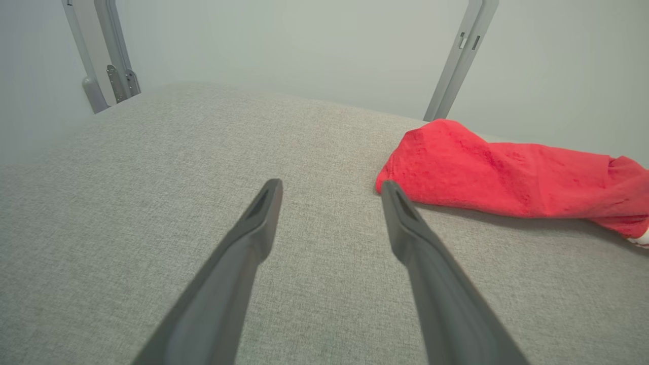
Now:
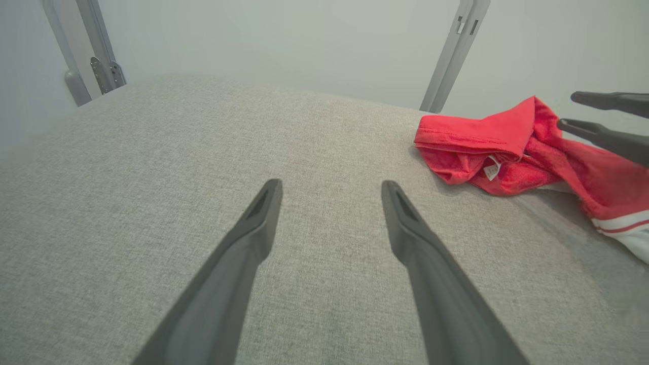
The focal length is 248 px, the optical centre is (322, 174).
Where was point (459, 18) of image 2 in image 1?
[462, 34]
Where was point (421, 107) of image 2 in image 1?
[424, 118]
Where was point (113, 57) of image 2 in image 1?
[129, 64]
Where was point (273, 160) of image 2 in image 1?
[287, 163]
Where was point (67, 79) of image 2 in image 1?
[85, 85]
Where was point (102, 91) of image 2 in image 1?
[117, 98]
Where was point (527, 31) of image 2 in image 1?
[527, 46]
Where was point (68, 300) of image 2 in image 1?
[103, 284]
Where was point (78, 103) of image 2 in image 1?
[95, 110]
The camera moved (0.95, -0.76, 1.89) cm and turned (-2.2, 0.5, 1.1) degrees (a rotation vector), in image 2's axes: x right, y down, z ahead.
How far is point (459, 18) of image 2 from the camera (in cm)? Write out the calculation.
Same point in image 1: (462, 34)
Lens distortion: small
Without the rotation = (462, 34) rotated by (2.2, -0.5, -1.1) degrees = (459, 19)
Shift in y = 19 - 18 = 1 px, too small to triangulate
Depth by eye ≈ 60.4 cm
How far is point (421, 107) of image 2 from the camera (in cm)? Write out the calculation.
Same point in image 1: (424, 118)
Lens distortion: small
Without the rotation = (424, 118) rotated by (2.2, -0.5, -1.1) degrees = (421, 106)
Shift in y = 106 - 107 = -1 px, too small to triangulate
Depth by eye ≈ 75.4 cm
